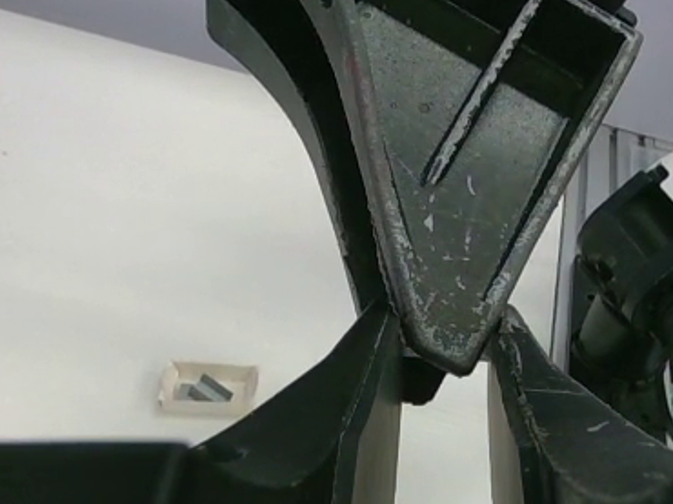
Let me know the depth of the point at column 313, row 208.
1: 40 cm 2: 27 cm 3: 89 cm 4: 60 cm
4: 60 cm
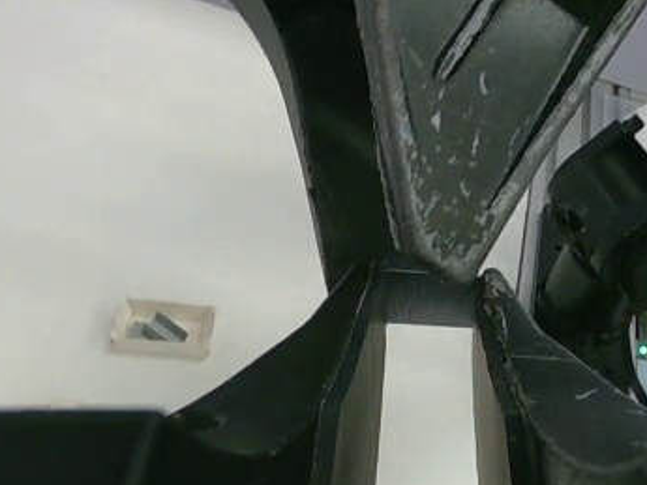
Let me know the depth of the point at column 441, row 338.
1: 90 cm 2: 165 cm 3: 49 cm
3: 49 cm
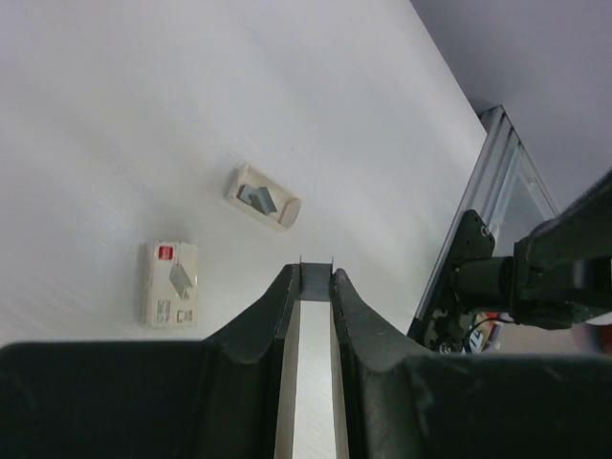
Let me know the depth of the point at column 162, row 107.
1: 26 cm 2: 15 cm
1: 26 cm
